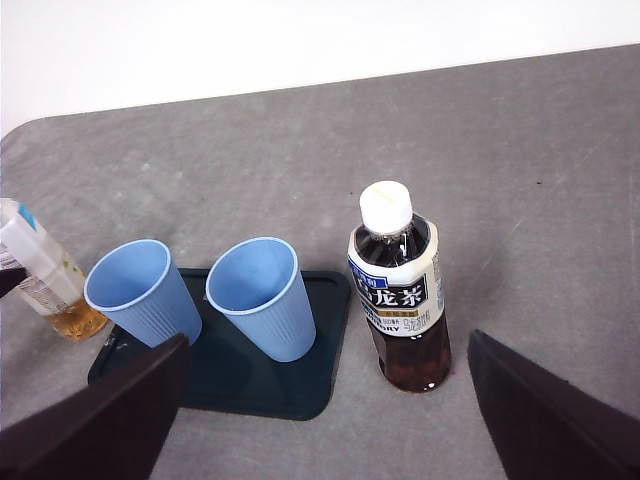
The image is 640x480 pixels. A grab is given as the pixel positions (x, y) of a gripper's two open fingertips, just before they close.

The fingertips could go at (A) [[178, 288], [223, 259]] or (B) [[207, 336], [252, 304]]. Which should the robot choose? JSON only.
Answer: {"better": "B", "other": "misses"}

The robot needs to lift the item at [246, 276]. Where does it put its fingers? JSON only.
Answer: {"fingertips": [[217, 317], [310, 276]]}

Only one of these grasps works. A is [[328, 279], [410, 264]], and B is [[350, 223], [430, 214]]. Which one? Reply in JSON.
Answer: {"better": "B", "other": "misses"}

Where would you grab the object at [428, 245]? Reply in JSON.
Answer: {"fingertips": [[350, 225], [428, 213]]}

